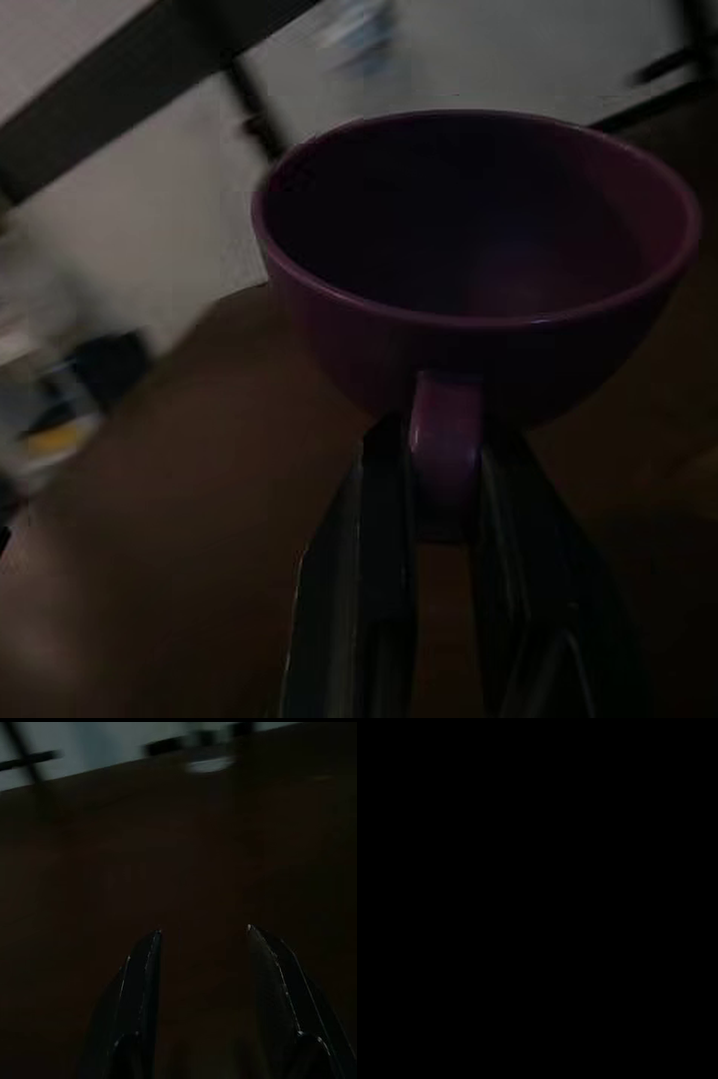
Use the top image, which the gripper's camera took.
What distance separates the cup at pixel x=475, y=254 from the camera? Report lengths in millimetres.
Maybe 173 millimetres.
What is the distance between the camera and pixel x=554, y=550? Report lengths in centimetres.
Maybe 7.4 centimetres.
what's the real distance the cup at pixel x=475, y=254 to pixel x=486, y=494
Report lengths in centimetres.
~10.2 centimetres
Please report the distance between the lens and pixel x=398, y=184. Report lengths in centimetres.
Around 16.2 centimetres.
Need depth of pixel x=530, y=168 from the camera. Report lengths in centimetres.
Roughly 15.5 centimetres.
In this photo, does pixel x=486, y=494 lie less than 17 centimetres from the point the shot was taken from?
Yes.
